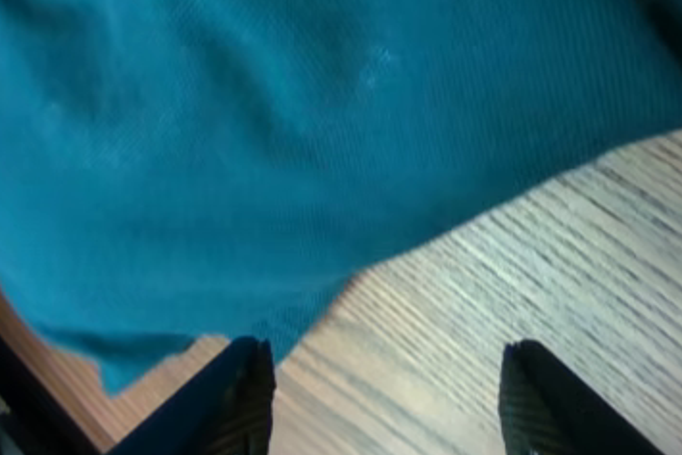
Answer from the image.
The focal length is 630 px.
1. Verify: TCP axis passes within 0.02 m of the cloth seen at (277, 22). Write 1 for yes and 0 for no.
0
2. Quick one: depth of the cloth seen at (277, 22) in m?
About 0.112 m
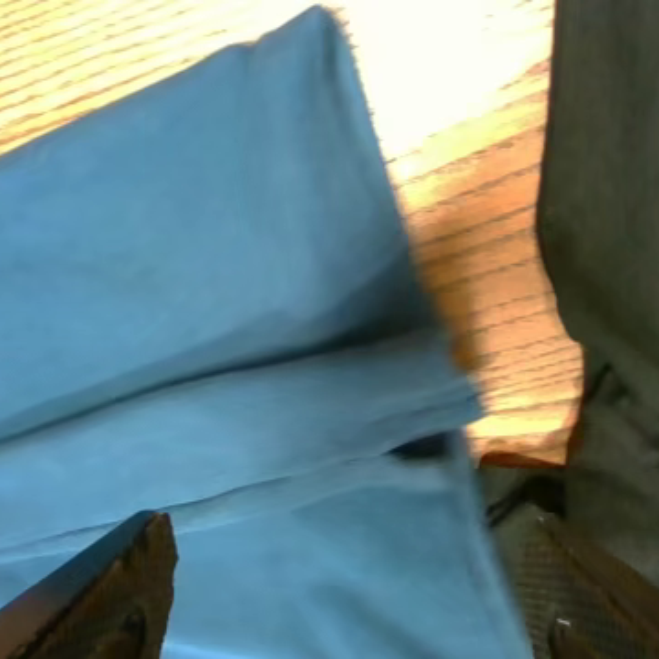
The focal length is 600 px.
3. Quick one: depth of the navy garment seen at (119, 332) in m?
About 0.239 m
